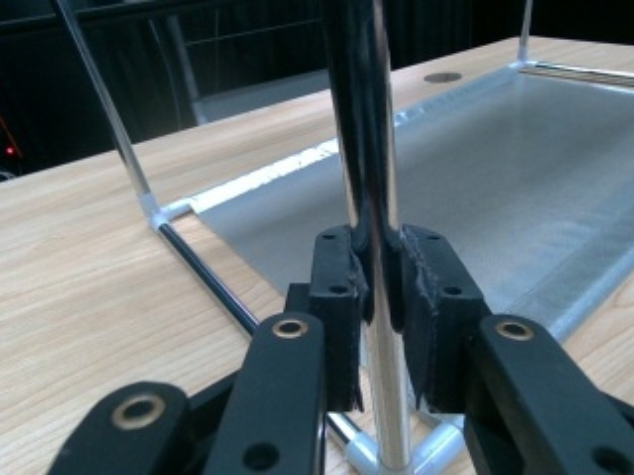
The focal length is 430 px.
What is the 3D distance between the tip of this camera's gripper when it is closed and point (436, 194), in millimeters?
215

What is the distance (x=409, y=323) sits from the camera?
9.2 cm

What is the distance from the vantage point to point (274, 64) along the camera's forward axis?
1.884m

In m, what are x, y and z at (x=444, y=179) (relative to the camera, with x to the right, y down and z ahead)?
(0.100, -0.045, 0.330)

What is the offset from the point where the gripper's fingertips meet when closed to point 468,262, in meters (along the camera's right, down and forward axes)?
(0.073, 0.007, 0.131)

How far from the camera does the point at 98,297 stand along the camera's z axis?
0.269 meters

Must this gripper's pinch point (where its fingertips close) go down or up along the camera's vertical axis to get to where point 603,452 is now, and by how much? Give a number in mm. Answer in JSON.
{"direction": "down", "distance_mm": 17}

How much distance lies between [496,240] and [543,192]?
0.070 metres

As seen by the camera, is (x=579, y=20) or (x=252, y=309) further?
(x=579, y=20)

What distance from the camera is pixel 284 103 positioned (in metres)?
0.564

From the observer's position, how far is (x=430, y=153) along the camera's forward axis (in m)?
0.372

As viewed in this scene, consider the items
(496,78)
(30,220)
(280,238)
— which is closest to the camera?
(280,238)

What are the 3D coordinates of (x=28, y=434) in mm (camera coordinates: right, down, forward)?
(-127, 87, 193)

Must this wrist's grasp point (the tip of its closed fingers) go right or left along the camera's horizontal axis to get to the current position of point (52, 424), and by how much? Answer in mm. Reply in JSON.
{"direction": "left", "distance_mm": 133}

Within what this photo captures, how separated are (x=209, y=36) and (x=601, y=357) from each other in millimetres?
1830

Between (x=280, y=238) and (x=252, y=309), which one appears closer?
(x=252, y=309)

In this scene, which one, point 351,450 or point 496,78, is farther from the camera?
point 496,78

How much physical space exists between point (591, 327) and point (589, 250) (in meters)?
0.063

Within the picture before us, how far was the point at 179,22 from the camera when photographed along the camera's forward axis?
1.505m

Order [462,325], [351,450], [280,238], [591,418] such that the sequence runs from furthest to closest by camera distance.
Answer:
1. [280,238]
2. [351,450]
3. [462,325]
4. [591,418]

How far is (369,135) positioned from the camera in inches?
3.17

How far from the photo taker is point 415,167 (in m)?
0.355

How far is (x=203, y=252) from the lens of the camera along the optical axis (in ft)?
0.964

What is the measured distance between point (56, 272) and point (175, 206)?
3.70 inches

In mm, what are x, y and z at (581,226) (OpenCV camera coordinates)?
(162, -7, 256)

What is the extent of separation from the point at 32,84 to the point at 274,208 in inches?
65.76

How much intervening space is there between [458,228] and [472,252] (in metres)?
0.027
